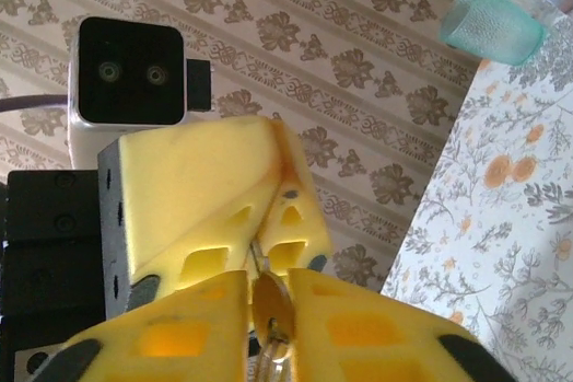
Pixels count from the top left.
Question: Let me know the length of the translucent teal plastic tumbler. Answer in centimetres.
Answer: 11.2

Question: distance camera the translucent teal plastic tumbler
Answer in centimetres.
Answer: 47.8

